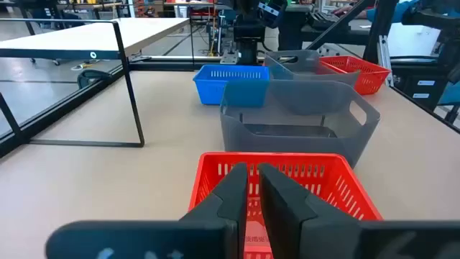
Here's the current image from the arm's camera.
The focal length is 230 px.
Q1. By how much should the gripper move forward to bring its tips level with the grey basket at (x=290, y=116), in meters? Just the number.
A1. 0.305

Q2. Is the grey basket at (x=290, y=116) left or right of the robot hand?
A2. right

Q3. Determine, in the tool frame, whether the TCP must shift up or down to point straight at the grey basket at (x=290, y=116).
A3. down

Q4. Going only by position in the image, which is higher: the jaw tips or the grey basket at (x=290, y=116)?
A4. the grey basket at (x=290, y=116)

